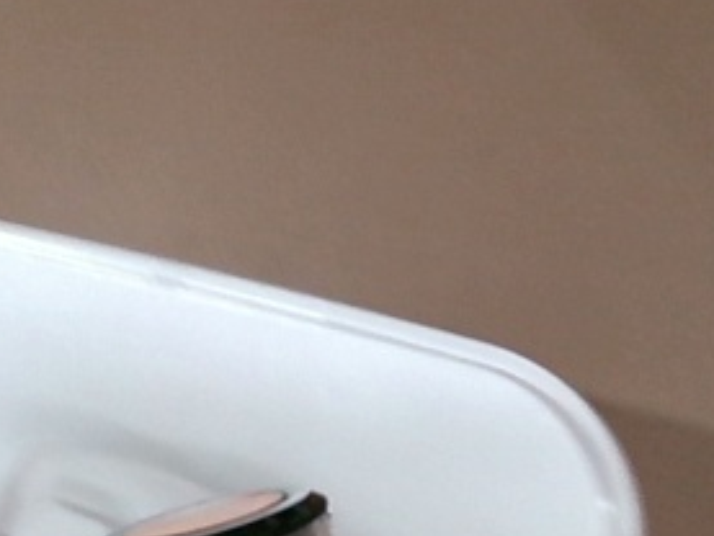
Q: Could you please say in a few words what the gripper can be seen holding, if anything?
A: Nothing, no gripper is clearly visible
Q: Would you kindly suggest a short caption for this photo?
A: Corner of a white tray on brown
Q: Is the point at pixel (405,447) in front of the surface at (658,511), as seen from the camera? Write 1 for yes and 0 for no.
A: 1
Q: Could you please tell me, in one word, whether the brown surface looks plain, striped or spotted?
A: Plain
